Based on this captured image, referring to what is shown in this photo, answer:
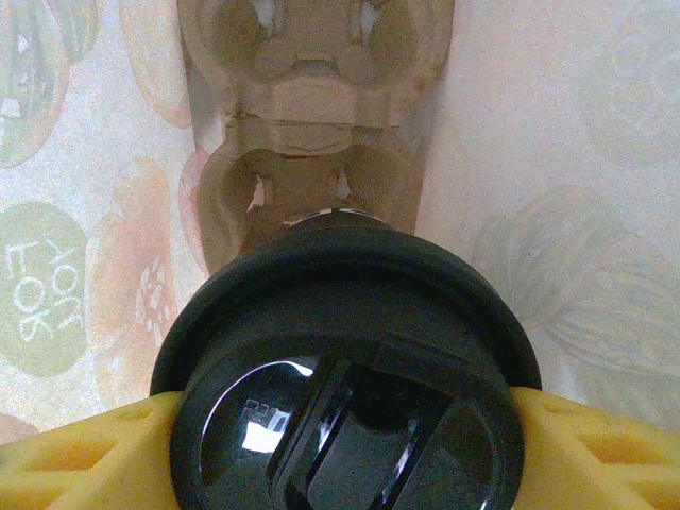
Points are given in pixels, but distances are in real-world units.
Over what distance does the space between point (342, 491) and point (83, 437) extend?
4.7 centimetres

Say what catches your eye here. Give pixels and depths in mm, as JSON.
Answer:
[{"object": "takeout coffee", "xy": [345, 372], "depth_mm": 72}]

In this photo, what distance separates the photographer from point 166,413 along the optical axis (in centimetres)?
7.9

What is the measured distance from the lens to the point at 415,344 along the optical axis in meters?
0.067

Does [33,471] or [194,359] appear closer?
[33,471]

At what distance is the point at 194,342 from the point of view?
83mm

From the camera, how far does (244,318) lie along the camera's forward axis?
0.247 feet

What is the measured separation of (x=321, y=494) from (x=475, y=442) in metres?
0.031

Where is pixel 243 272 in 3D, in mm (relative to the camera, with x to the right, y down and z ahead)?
(-18, 3, 79)

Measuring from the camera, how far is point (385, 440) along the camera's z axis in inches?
2.96

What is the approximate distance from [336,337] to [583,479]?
1.63 inches

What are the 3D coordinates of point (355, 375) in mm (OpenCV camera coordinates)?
(2, 21, 72)

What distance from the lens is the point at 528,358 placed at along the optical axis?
0.285 feet

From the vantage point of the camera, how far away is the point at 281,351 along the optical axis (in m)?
0.067

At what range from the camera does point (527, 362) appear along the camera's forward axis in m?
0.087
